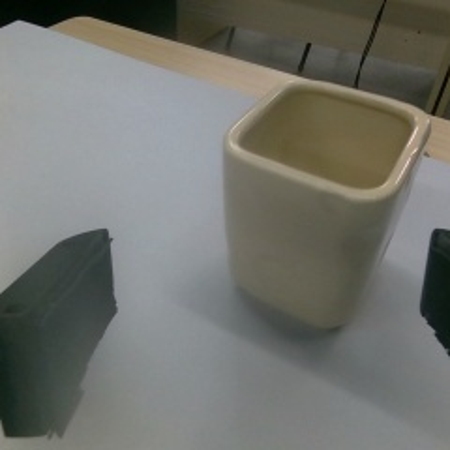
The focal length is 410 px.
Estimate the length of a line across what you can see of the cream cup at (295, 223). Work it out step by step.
Physical span ≈ 12.4 cm
Edges: (268, 302), (344, 88)
Span in pixels = √((344 - 268)² + (302 - 88)²) = 227 px
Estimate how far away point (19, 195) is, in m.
0.320
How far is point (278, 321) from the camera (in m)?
0.241
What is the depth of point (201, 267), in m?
0.269
